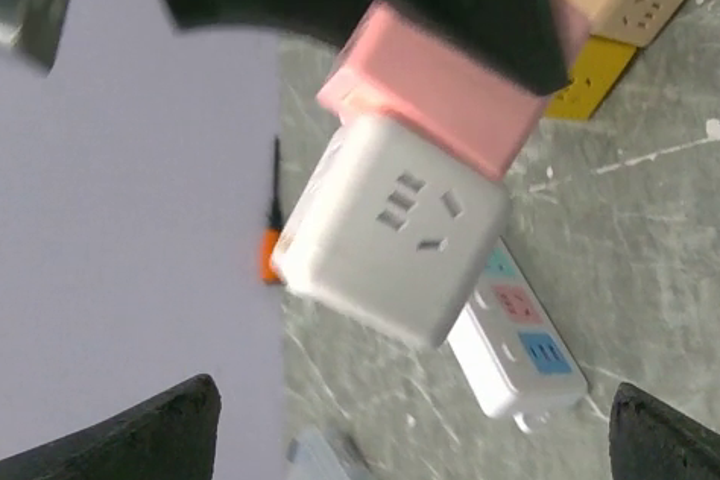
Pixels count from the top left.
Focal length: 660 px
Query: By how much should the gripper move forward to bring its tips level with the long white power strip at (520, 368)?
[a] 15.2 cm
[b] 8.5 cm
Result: a
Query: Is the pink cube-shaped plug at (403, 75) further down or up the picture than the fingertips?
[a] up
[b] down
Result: a
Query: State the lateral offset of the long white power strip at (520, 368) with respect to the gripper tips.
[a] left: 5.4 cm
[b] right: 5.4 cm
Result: b
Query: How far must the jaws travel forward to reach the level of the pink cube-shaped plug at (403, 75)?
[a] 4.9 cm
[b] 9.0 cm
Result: b
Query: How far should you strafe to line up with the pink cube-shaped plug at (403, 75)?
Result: Left: 0.5 cm
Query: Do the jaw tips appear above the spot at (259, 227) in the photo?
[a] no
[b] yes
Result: a
